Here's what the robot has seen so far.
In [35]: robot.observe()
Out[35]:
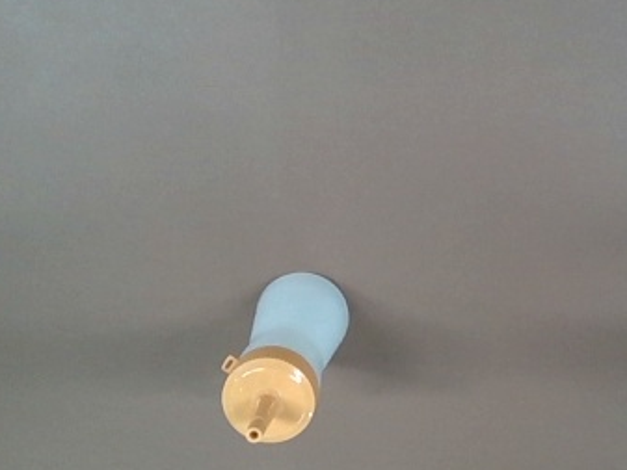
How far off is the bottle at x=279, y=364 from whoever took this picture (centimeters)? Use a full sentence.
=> The camera's distance to the bottle at x=279, y=364 comes out to 40.8 cm.
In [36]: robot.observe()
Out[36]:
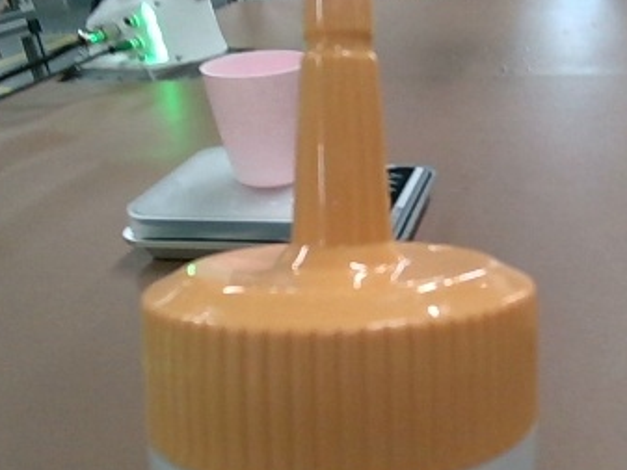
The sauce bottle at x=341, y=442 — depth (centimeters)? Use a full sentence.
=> From the lens, the sauce bottle at x=341, y=442 is about 7.6 cm away.
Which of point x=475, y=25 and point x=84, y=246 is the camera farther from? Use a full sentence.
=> Of point x=475, y=25 and point x=84, y=246, the more remote from the camera is point x=475, y=25.
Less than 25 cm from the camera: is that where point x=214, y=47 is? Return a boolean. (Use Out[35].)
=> false
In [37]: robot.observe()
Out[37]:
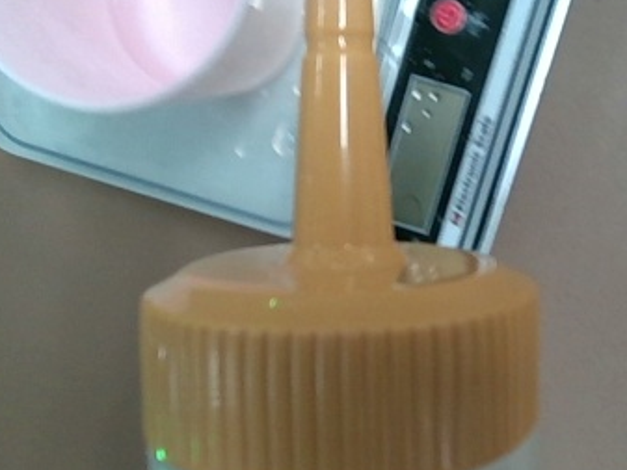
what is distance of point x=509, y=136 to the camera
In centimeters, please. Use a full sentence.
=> In this image, the depth of point x=509, y=136 is roughly 25.6 cm.
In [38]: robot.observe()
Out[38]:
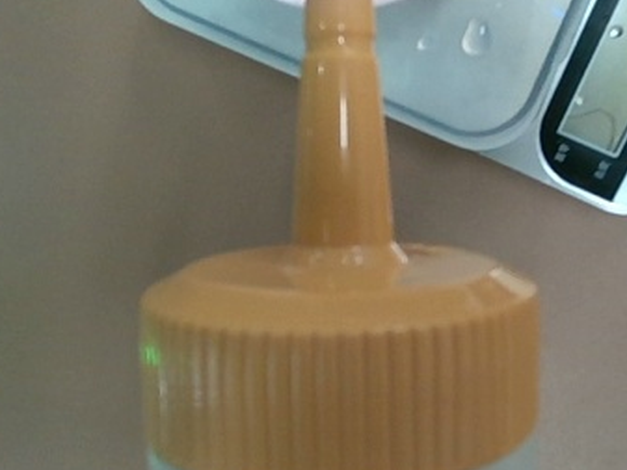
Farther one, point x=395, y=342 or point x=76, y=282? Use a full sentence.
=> For point x=395, y=342 versus point x=76, y=282, the deeper object is point x=76, y=282.
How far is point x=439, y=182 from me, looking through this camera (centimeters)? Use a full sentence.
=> Relative to the camera, point x=439, y=182 sits at a depth of 27.2 cm.
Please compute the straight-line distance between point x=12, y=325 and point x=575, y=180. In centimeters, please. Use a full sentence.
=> The distance separating point x=12, y=325 and point x=575, y=180 is roughly 27.8 cm.
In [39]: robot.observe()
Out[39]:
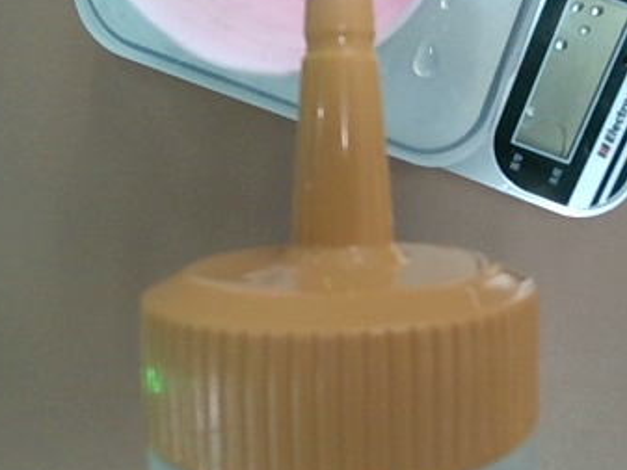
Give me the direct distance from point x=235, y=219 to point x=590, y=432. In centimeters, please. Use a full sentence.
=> The distance separating point x=235, y=219 and point x=590, y=432 is roughly 17.7 cm.
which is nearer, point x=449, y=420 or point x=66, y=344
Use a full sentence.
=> Comparing point x=449, y=420 and point x=66, y=344, the smaller distance from the camera belongs to point x=449, y=420.
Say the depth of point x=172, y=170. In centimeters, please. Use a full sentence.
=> Relative to the camera, point x=172, y=170 sits at a depth of 31.2 cm.
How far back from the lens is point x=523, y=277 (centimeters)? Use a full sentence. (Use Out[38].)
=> Seen from the camera, point x=523, y=277 lies at a depth of 26.9 cm.
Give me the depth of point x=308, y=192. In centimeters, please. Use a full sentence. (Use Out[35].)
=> The camera's distance to point x=308, y=192 comes out to 54.6 cm.
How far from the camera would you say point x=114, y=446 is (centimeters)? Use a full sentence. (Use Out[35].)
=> The depth of point x=114, y=446 is 61.6 cm.
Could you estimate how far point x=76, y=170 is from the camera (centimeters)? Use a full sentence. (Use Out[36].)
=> Point x=76, y=170 lies at roughly 72.7 cm from the camera.
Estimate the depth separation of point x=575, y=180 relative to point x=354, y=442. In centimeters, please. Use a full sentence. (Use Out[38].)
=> Seen from the camera, point x=575, y=180 lies further off than point x=354, y=442 by about 16.3 cm.
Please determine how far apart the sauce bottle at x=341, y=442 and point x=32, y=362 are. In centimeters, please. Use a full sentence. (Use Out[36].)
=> The distance of the sauce bottle at x=341, y=442 from point x=32, y=362 is about 39.1 cm.
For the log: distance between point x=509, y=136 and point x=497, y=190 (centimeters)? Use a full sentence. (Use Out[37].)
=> A string stretched from point x=509, y=136 to point x=497, y=190 would measure 2.0 cm.
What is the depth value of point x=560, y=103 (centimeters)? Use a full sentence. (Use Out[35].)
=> The camera's distance to point x=560, y=103 comes out to 50.3 cm.
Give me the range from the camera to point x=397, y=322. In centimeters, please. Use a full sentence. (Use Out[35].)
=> Measured from the camera, point x=397, y=322 is 55.6 cm away.
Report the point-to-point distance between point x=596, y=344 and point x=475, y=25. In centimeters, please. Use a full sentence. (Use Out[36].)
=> A string stretched from point x=596, y=344 to point x=475, y=25 would measure 93.6 cm.
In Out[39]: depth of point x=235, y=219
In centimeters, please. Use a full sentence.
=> Point x=235, y=219 is at a depth of 31.1 cm.
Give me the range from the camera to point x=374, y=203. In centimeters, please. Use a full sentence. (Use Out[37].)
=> The distance between the lens and point x=374, y=203 is 9.2 cm.
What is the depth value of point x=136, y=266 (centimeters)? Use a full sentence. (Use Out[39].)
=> Looking through the camera, point x=136, y=266 is about 33.6 cm away.
